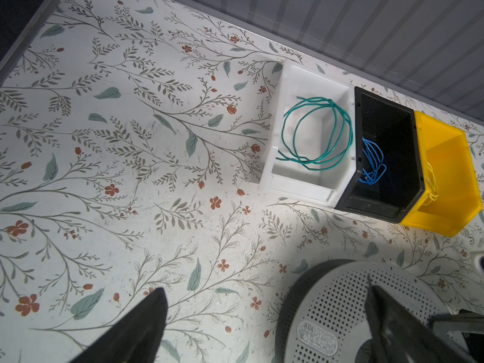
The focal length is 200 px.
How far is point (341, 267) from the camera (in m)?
0.245
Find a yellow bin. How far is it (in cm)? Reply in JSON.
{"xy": [462, 209], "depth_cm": 35.3}
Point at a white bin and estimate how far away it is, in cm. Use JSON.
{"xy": [315, 187], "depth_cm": 29.1}
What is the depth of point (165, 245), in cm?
25.6
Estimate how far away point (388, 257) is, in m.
0.344
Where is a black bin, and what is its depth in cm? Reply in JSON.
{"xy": [380, 202], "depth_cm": 31.5}
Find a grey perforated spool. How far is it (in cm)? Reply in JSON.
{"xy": [325, 299], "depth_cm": 22.7}
